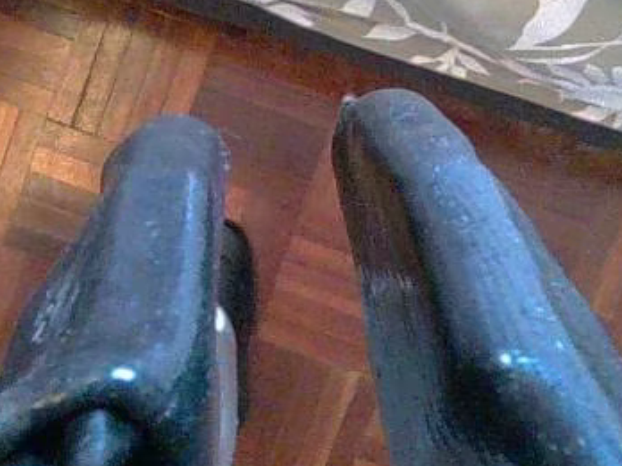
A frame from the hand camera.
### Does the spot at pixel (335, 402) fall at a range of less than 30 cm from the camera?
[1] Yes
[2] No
2

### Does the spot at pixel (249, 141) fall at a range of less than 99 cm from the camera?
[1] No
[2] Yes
2

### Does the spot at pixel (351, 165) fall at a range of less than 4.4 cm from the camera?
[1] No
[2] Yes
1

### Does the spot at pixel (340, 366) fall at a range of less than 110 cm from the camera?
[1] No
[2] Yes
2

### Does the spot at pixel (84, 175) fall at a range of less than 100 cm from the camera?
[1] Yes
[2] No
1

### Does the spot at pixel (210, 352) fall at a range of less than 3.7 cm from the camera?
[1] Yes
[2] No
2

